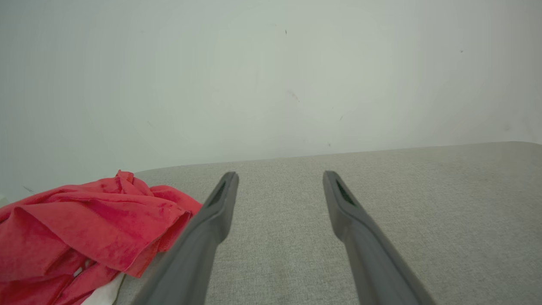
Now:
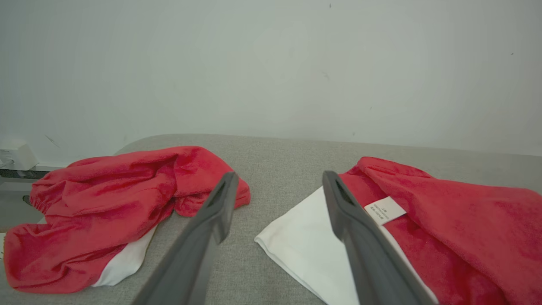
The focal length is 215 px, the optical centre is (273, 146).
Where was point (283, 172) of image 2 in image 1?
[253, 193]
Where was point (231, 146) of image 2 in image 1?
[204, 175]
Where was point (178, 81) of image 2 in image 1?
[152, 117]
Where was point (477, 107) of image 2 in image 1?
[439, 104]
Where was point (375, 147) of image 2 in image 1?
[343, 157]
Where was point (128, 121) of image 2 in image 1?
[106, 161]
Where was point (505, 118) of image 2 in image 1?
[468, 110]
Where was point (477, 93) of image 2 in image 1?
[436, 91]
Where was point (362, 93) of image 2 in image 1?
[331, 105]
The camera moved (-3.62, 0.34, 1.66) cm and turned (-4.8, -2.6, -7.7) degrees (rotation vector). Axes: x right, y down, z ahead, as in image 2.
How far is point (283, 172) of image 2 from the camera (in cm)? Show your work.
In image 1: (253, 193)
Lens distortion: small
With the camera's turn undone = (253, 193) rotated by (4.8, 2.6, 7.7) degrees = (258, 172)
Shift in x = 258 - 283 = -25 px
Pixels from centre = 258 - 273 = -15 px
Depth = (focal length * move right - pixels from centre * move ahead) / shift = (215 * (-3.62) - (-15) * 1.66) / (-25) = (-778.3 - (-24.9)) / (-25) = -753.4 / (-25) = 30.1 cm
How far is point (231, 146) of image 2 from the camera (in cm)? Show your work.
In image 1: (204, 175)
Lens distortion: small
With the camera's turn undone = (204, 175) rotated by (4.8, 2.6, 7.7) degrees = (213, 148)
Shift in x = 213 - 231 = -18 px
Pixels from centre = 213 - 273 = -60 px
Depth = (focal length * move right - pixels from centre * move ahead) / shift = (215 * (-3.62) - (-60) * 1.66) / (-18) = (-778.3 - (-99.6)) / (-18) = -678.7 / (-18) = 37.7 cm
